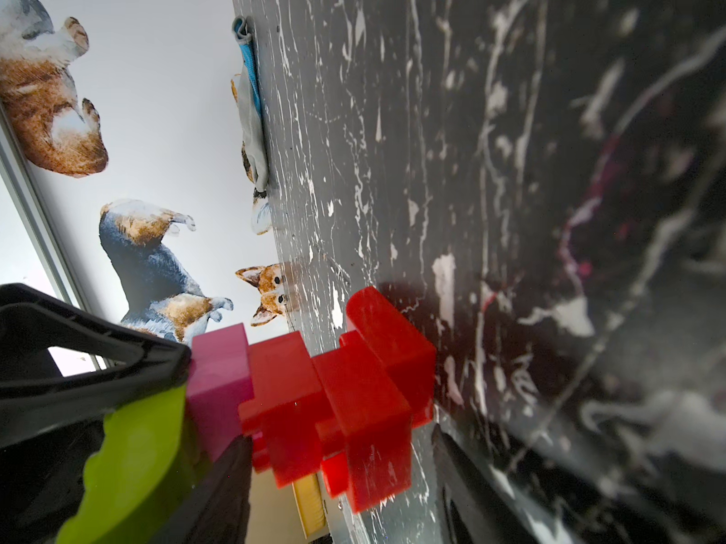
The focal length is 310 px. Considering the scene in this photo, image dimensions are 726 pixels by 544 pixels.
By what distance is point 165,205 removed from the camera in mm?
595

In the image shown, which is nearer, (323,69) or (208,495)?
(208,495)

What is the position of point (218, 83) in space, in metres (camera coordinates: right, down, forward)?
(-0.278, -0.336, 0.573)

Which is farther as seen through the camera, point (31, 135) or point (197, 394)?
point (31, 135)

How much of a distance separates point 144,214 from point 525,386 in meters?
0.712

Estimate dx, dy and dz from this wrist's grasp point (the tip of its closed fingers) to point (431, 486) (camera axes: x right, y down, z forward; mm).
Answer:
(32, 29, 29)

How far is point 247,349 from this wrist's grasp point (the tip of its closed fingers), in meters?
0.046

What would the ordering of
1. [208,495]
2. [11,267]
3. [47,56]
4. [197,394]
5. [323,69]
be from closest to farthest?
[208,495], [197,394], [323,69], [47,56], [11,267]

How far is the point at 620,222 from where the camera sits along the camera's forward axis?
0.149 ft

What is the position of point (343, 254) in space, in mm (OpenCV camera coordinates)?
(-12, -9, 179)

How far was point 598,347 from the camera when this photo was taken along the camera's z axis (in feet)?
0.169

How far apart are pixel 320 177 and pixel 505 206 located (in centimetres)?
15.1

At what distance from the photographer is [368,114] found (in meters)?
0.113

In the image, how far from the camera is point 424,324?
0.105 meters

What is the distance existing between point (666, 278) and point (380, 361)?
68 mm

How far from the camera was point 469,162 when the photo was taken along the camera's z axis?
0.071 meters

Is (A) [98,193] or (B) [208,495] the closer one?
(B) [208,495]

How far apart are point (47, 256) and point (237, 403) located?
70.1 centimetres

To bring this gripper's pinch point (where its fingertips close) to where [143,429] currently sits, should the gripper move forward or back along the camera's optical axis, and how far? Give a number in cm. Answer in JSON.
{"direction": "back", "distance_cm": 2.0}

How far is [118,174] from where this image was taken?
55.3cm

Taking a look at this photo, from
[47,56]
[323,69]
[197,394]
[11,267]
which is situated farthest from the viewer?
[11,267]

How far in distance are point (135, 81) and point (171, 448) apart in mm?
682

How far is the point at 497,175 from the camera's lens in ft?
0.210

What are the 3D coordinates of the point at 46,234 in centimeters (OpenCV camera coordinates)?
(-57.3, -6.4, 51.9)

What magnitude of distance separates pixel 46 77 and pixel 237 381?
71.4 centimetres

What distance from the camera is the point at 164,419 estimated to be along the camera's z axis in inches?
3.05

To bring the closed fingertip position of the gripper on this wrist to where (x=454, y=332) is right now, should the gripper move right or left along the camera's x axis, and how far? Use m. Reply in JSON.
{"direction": "right", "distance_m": 0.031}
